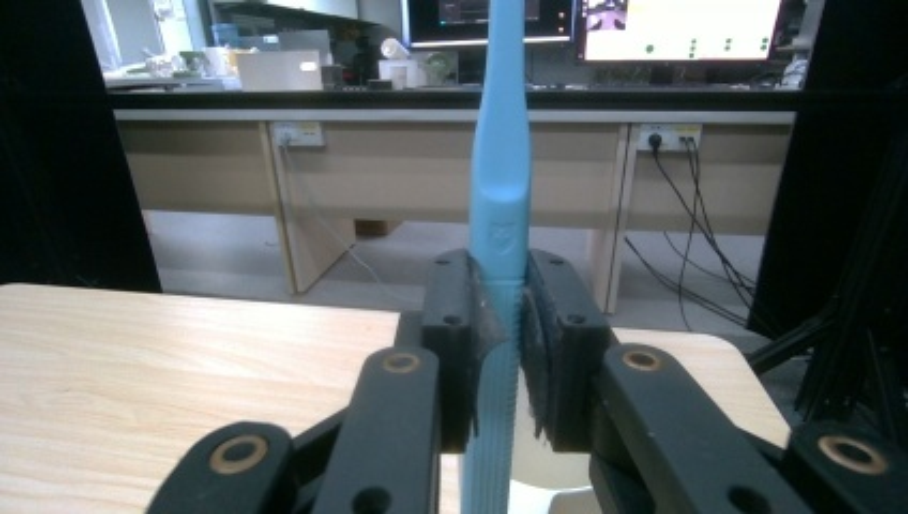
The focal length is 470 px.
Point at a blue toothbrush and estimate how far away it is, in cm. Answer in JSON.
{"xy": [502, 174], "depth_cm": 9.1}
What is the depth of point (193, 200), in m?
1.595
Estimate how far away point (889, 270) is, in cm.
91.3
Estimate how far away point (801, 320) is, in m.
1.140
